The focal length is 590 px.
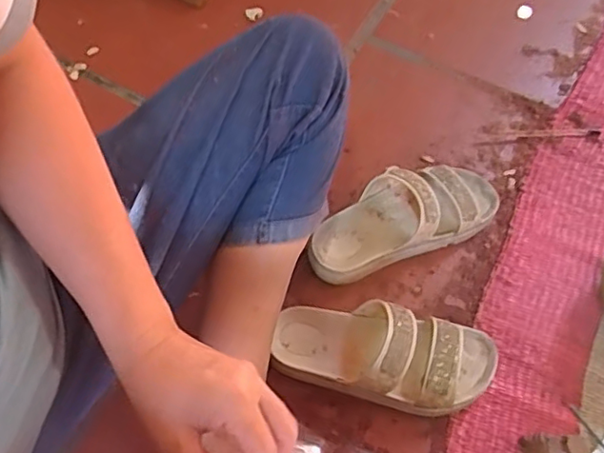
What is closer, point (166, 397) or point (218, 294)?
point (166, 397)

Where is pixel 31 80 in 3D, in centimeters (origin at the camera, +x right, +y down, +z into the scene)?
(-16.1, -8.7, 35.4)

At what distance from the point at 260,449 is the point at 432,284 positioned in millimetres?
354

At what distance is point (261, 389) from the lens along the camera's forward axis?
1.250 ft

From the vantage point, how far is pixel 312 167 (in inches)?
20.45

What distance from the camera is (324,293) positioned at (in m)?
0.654

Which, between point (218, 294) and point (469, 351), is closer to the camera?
point (218, 294)

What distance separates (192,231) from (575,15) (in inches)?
27.88

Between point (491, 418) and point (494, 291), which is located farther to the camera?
point (494, 291)

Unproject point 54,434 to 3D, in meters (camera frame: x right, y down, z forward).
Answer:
(-0.179, 0.151, 0.430)

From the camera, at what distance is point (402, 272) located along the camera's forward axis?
67.4 centimetres

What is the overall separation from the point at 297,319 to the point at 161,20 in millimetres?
527

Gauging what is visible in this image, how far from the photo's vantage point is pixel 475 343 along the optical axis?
23.74 inches

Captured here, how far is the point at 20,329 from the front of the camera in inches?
14.19

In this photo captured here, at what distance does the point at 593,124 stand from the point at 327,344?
1.549 feet

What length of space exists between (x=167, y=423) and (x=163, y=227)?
157mm

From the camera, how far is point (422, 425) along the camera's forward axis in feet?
1.937

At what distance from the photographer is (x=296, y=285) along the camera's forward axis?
0.655m

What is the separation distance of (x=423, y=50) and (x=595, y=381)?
0.490 metres

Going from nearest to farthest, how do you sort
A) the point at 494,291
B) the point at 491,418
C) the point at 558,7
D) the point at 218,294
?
1. the point at 218,294
2. the point at 491,418
3. the point at 494,291
4. the point at 558,7

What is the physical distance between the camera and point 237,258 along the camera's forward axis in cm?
51.7

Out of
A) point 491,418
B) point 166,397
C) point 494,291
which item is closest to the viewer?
point 166,397

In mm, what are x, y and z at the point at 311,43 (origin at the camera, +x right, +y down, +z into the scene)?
(8, -159, 514)
